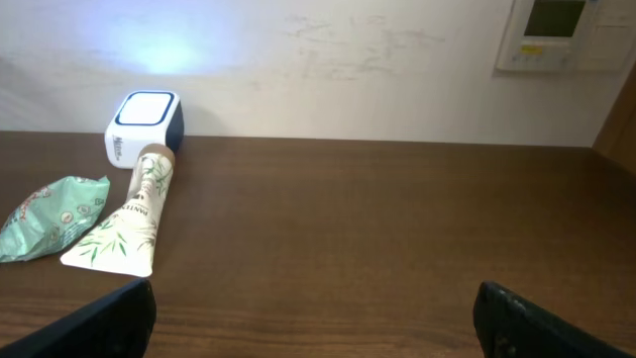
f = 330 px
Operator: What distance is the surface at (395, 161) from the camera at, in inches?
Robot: approx. 22.2 inches
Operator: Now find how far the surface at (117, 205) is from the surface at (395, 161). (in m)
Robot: approx. 0.423 meters
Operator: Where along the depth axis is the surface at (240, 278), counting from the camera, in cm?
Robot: approx. 32.1 centimeters
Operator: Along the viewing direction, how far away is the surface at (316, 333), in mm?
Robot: approx. 273 millimeters
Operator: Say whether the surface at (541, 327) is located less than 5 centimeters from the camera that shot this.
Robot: nope
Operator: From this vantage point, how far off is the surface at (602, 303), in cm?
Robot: approx. 31.5 centimeters
